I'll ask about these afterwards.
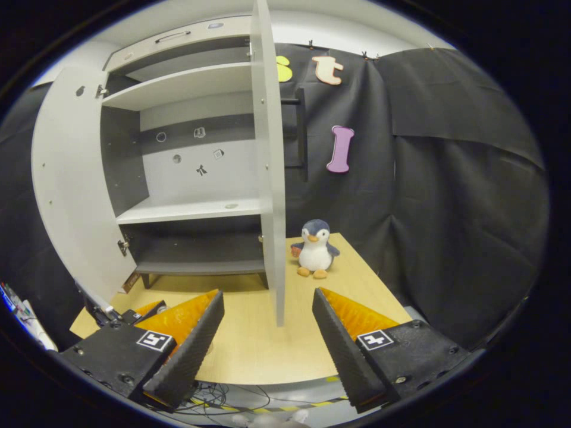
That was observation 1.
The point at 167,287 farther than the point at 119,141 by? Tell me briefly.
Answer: Just about 233 millimetres.
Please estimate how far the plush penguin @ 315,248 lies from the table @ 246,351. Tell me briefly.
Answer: About 497 millimetres apart.
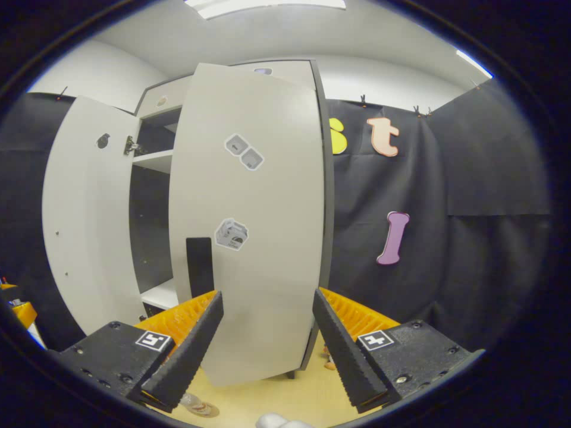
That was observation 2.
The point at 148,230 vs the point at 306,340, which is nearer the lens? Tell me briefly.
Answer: the point at 306,340
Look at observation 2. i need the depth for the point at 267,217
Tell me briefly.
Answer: The camera is 311 millimetres from the point at 267,217.
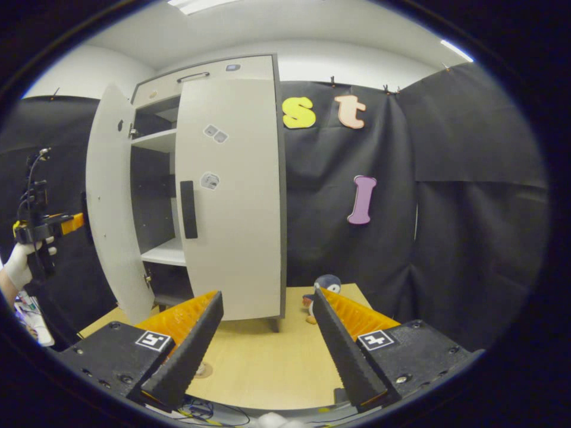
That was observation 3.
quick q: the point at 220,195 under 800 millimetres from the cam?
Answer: Yes.
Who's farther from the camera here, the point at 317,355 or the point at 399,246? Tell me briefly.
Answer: The point at 399,246 lies farther out.
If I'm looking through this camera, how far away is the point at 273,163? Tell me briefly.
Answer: 465 millimetres, roughly.
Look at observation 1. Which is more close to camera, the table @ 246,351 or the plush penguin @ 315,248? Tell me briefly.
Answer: The table is closer to the camera.
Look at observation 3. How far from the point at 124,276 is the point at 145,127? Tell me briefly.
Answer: roughly 603 millimetres
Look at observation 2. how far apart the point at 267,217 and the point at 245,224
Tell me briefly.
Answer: That's roughly 39 millimetres.
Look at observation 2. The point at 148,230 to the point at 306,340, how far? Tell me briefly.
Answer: About 571 millimetres apart.
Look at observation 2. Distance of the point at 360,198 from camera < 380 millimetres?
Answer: No.
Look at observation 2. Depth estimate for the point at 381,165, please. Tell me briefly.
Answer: Close to 838 millimetres.
